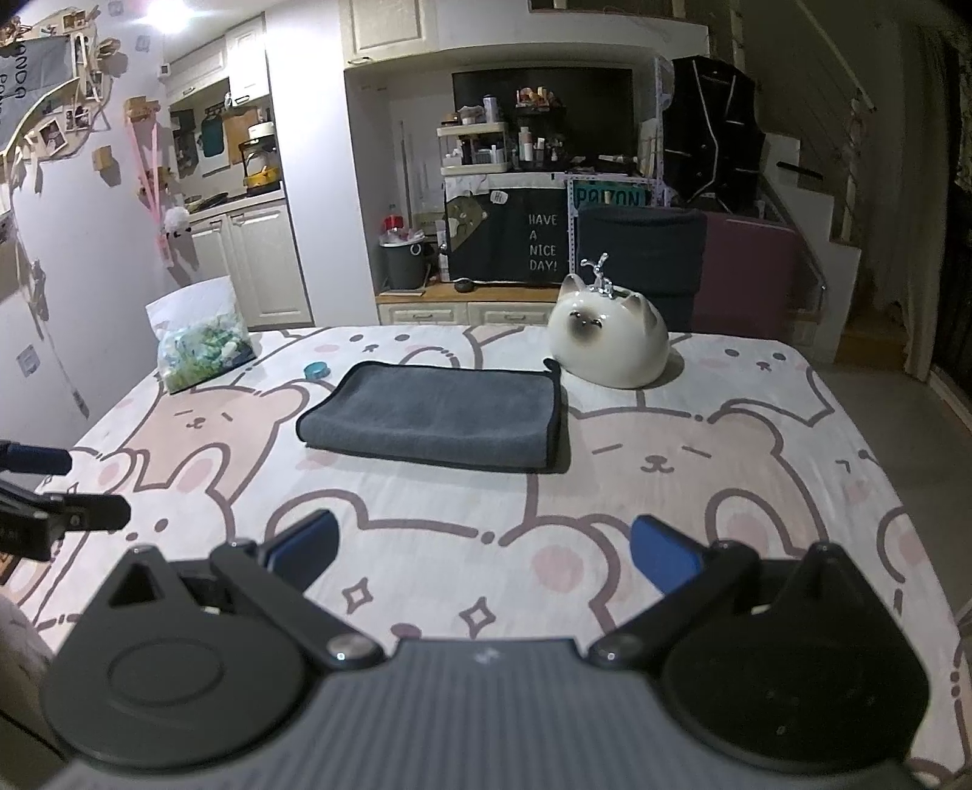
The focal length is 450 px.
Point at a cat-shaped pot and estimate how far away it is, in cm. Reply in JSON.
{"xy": [612, 341], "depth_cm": 52.8}
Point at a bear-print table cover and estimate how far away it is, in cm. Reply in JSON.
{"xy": [740, 445], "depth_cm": 45.1}
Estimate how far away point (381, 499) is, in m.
0.430
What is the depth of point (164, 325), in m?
0.618
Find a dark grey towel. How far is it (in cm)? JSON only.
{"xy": [403, 412], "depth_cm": 52.6}
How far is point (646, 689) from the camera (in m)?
0.047
